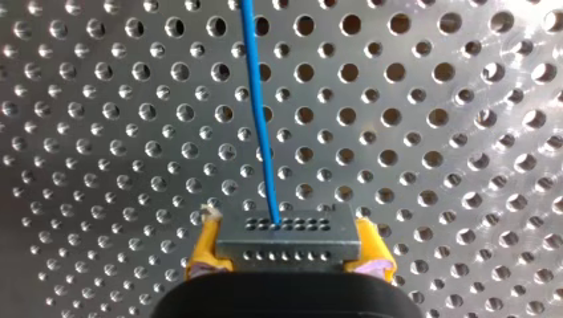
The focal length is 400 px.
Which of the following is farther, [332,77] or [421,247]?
[421,247]

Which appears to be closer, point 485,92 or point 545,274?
point 485,92

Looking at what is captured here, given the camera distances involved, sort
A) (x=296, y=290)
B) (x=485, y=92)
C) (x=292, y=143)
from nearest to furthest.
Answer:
(x=296, y=290) → (x=485, y=92) → (x=292, y=143)

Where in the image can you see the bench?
(466,164)

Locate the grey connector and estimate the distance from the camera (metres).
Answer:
[286,235], 0.116 metres

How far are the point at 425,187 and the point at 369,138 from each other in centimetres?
3.6

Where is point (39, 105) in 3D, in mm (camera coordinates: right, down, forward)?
(-129, -35, 213)

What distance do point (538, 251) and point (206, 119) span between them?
0.18 meters

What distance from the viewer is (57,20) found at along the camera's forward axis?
19.4cm

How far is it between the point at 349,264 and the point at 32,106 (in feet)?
0.63

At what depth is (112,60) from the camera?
0.20m

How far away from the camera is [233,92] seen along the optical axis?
192 mm

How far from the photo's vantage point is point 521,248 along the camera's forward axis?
198 millimetres

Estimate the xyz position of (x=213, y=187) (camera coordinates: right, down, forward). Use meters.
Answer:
(-0.038, 0.009, 0.214)

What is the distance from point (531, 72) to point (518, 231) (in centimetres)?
7.6

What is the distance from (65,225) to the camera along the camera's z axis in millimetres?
241

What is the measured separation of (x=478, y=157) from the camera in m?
0.19

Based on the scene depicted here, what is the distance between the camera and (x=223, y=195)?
0.21 m

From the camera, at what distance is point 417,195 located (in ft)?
0.64
